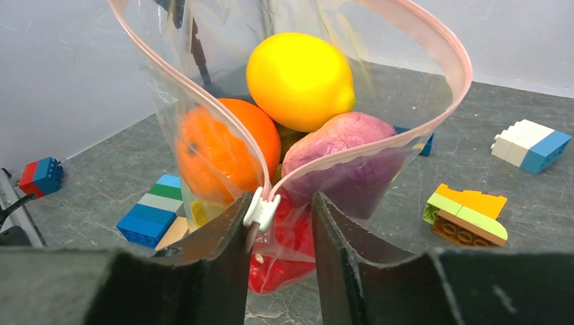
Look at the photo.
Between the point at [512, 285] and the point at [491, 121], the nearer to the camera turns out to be the point at [512, 285].
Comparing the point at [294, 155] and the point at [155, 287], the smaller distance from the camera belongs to the point at [155, 287].
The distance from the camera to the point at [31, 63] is 52.0cm.
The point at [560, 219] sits 32.4cm from the camera.
